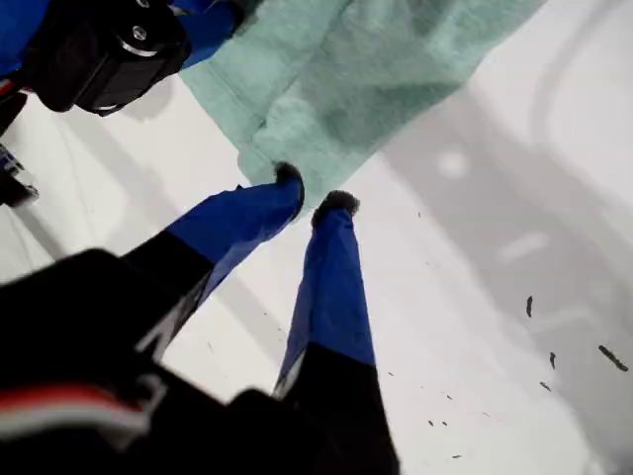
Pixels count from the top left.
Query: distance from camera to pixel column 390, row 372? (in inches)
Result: Its depth is about 11.1 in.
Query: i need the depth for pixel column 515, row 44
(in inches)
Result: Estimated at 6.9 in.
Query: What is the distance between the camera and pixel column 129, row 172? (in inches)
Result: Around 12.5 in.
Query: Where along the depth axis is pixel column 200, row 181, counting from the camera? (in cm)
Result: That's 28.9 cm.
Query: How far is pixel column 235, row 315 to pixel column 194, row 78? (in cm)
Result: Roughly 15.6 cm in a straight line.
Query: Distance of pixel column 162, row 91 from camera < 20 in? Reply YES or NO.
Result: YES
